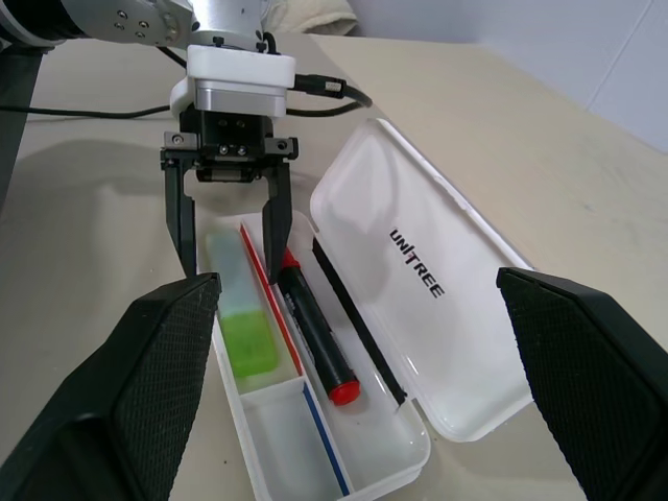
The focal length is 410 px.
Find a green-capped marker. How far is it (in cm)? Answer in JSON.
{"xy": [237, 316], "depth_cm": 24.6}
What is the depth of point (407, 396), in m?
0.232
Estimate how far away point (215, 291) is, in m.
0.100
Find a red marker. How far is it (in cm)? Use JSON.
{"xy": [316, 339], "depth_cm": 24.2}
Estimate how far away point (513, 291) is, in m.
0.094
